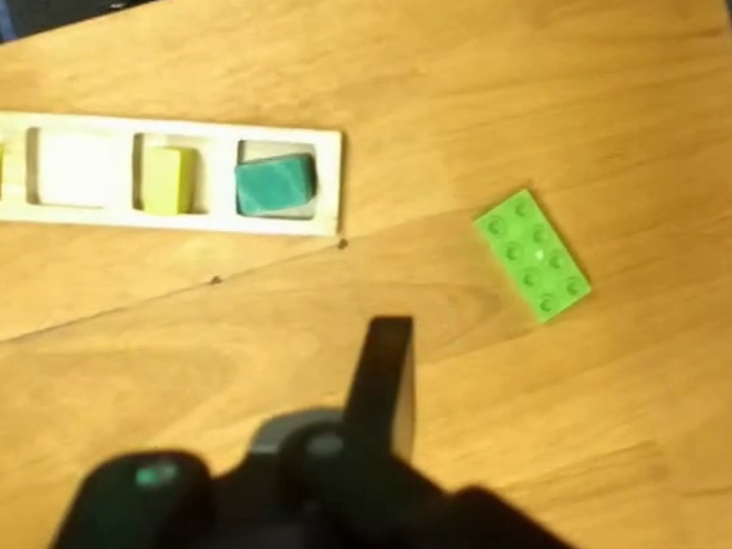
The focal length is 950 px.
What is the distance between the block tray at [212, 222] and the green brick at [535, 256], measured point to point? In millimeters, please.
about 163mm
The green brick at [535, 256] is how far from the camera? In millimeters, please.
about 475mm
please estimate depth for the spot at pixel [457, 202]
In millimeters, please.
about 490mm
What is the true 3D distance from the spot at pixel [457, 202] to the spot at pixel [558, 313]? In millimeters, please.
about 80mm
